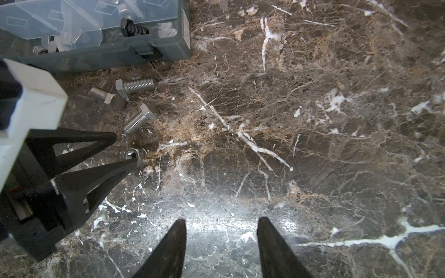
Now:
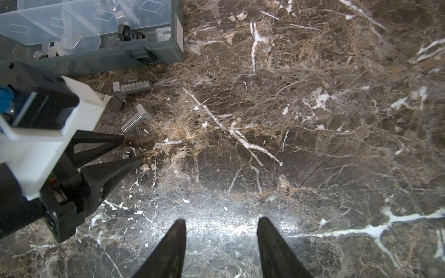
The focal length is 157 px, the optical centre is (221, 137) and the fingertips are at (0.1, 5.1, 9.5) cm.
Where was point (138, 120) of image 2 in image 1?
[141, 120]
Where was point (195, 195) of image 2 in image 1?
[200, 199]
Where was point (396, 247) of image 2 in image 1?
[412, 260]
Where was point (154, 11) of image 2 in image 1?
[159, 5]
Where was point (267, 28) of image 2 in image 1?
[279, 24]
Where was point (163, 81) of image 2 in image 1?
[167, 79]
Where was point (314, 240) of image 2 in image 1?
[325, 249]
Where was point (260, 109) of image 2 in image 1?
[270, 110]
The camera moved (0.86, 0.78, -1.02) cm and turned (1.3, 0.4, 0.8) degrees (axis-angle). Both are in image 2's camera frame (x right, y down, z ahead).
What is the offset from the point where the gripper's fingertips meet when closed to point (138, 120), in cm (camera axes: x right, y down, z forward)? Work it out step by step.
Match in image 1: (141, 120)
Lens distortion: small
Corrected for the turn = (141, 120) rotated by (-1.3, -0.4, -0.8) degrees = (140, 125)
Shift in y = 125 - 120 = 5 px, too small to triangulate
Depth ≈ 22.5 cm
Right of the camera ≈ -12.0 cm
Down from the camera ≈ -2.3 cm
Offset = (right, down, depth) - fingertips = (-12.0, -2.3, 22.5) - (0.1, 5.1, 9.5) = (-12.1, -7.4, 13.0) cm
Between the fingers? no
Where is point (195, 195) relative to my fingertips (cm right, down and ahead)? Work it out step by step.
Match in image 1: (200, 199)
Lens distortion: small
Corrected for the turn = (200, 199) rotated by (-1.3, -0.4, -0.8) degrees = (200, 204)
Shift in y = 204 - 195 = 9 px, too small to triangulate
Depth ≈ 22.1 cm
Right of the camera ≈ -3.8 cm
Down from the camera ≈ 7.6 cm
Offset = (right, down, depth) - fingertips = (-3.8, 7.6, 22.1) - (0.1, 5.1, 9.5) = (-3.9, 2.5, 12.6) cm
Between the fingers? no
